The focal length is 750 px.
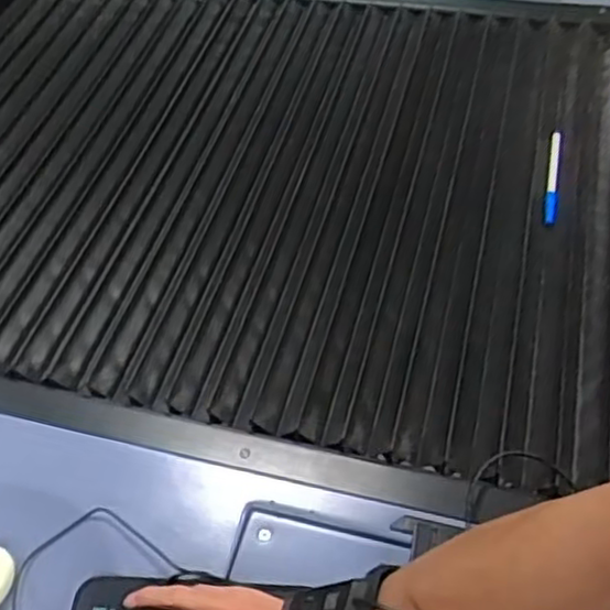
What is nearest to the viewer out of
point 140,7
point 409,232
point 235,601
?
point 235,601

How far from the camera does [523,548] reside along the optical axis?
388 millimetres

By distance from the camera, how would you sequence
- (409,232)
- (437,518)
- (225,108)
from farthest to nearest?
(225,108), (409,232), (437,518)

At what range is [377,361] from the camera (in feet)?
2.434

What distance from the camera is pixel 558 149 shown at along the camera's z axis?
2.982ft

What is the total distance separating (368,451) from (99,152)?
54.9cm

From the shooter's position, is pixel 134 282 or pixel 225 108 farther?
pixel 225 108

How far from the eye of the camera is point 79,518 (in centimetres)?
64.8

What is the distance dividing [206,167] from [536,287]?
16.26 inches

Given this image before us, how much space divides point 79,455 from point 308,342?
9.46 inches

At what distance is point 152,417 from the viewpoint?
0.705 meters

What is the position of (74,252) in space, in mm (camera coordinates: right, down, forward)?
(-263, -60, 856)

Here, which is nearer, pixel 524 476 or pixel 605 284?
pixel 524 476

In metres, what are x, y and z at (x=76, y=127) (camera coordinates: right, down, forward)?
(-0.312, -0.243, 1.020)

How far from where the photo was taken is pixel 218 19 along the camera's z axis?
1125 millimetres

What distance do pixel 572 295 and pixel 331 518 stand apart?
352 millimetres

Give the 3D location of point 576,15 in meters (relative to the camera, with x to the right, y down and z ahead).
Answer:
(0.380, -0.405, 1.055)

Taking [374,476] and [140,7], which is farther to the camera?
[140,7]

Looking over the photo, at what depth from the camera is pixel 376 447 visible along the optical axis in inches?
26.78

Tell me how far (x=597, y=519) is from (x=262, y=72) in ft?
2.756

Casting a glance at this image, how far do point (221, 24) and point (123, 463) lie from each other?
718 mm

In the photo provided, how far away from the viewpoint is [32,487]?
2.199ft

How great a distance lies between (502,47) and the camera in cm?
105.2
